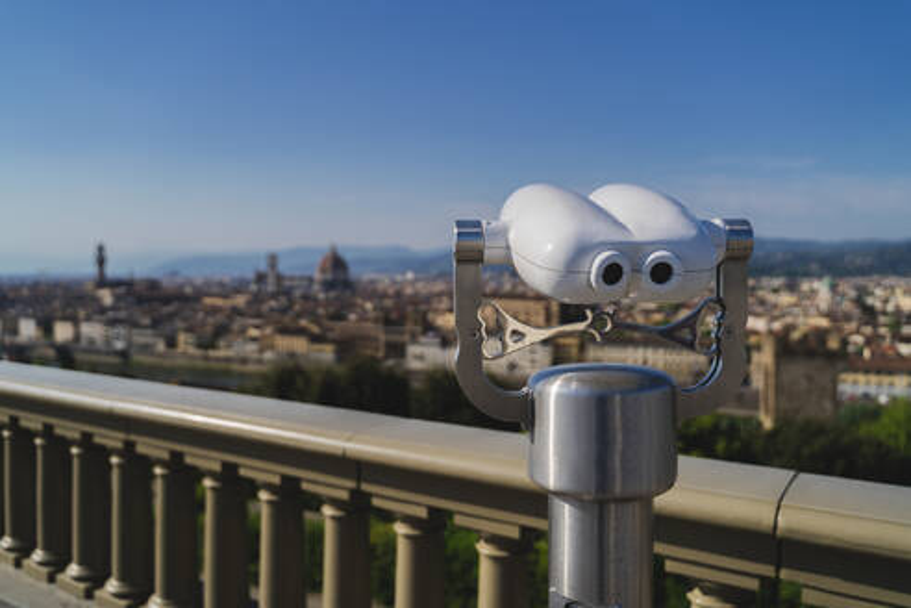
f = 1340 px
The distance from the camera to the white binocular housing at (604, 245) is 176.8cm.
